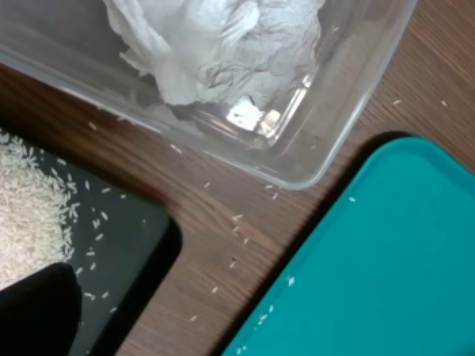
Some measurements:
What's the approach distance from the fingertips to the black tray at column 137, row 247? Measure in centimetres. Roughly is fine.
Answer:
roughly 20 centimetres
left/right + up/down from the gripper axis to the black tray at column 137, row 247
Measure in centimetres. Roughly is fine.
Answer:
12 centimetres left; 16 centimetres down
